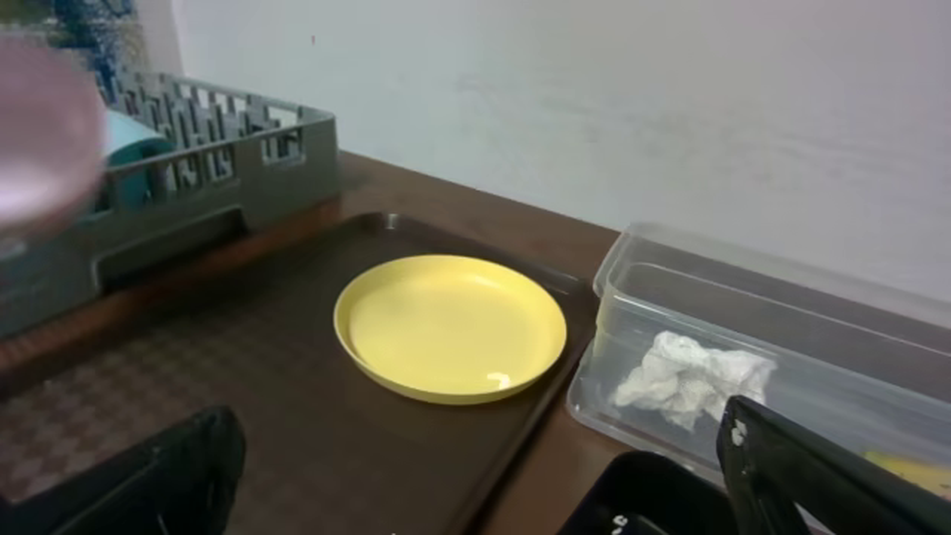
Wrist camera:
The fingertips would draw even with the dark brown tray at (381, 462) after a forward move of 0.139 metres.
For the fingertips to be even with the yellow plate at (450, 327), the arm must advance 0.270 metres.
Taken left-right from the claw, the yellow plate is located 0.018 metres to the left.
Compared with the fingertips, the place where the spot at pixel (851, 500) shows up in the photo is lower.
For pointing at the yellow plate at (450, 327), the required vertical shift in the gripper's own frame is down.
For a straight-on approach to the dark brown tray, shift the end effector 0.054 metres to the left and 0.154 metres down.
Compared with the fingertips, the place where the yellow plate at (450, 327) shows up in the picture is higher.
